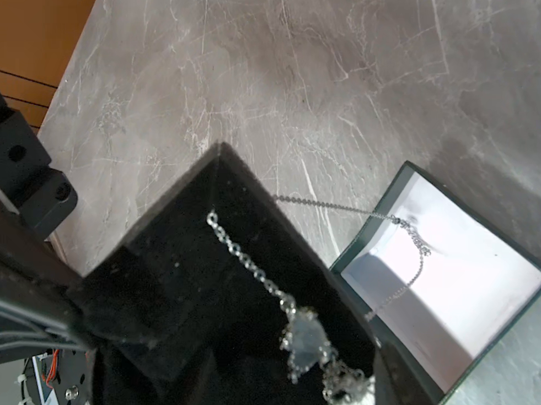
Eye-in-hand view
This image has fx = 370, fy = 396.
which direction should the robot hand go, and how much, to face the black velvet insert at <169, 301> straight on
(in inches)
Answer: 1.3 to the left, 0.6 up
